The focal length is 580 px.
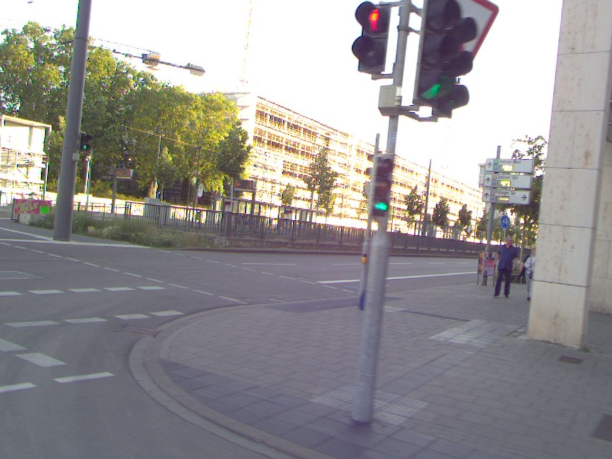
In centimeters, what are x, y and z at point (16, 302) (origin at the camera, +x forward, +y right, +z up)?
(829, -400, -97)

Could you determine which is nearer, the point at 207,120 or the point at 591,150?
the point at 591,150

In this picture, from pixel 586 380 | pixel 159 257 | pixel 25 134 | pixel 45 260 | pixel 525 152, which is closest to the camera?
pixel 586 380

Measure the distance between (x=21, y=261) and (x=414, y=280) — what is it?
43.3 ft

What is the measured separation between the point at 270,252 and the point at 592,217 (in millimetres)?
17244

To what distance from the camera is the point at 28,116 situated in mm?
68008

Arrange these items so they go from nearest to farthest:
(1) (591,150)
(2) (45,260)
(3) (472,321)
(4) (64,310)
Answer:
(4) (64,310) < (1) (591,150) < (3) (472,321) < (2) (45,260)

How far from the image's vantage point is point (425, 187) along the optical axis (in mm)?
64480

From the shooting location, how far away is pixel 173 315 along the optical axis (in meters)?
8.81

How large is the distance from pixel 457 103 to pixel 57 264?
10494mm

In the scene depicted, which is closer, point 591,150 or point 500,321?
point 591,150

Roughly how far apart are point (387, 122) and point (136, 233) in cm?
1884

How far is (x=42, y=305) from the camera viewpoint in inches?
328

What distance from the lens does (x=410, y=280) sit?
21214 mm

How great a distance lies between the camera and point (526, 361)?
7.72 m

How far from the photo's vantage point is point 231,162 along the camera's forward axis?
33.8m

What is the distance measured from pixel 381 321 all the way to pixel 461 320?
702 centimetres

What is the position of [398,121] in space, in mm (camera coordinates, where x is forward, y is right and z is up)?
(4696, 758, 841)

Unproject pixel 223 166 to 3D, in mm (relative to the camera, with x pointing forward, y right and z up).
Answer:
(34419, -4792, 3539)

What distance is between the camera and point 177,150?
7431 cm

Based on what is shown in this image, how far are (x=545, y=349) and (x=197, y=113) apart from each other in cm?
7124

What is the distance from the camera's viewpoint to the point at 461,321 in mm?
10887

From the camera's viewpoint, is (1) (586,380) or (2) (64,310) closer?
(1) (586,380)
